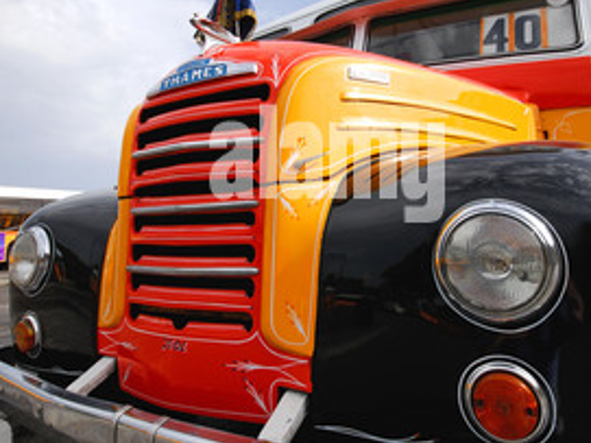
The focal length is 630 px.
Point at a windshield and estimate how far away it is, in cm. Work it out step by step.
Pixel: (480, 27)
Endpoints: (369, 42), (574, 16)
Size in pixels = √((574 - 369)² + (42 - 16)²) = 207 px
Actual size ≈ 90.8 cm
Depth = focal length · actual size / size in pixels = 630 · 90.8 / 207 = 276.3 cm
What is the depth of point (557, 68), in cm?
264.9
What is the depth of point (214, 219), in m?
1.617
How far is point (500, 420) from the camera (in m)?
1.219
